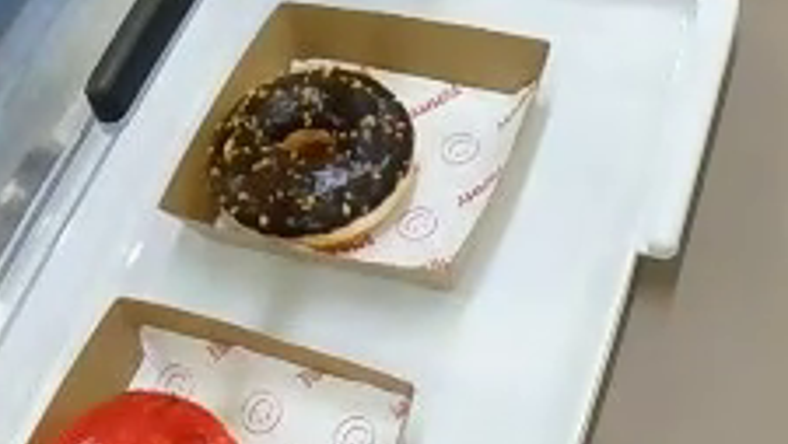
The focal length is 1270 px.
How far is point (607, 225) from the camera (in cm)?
53.3
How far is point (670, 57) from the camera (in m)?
0.582
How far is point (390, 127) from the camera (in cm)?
55.6
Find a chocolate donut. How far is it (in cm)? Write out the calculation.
Pixel: (316, 152)
Endpoints: (211, 159), (411, 159)
Size in the image = 411 - 211 = 200 px
Actual size ≈ 8.9 cm
Distance = focal length * actual size / size in the image = 1270 * 8.9 / 200 = 56.5 cm
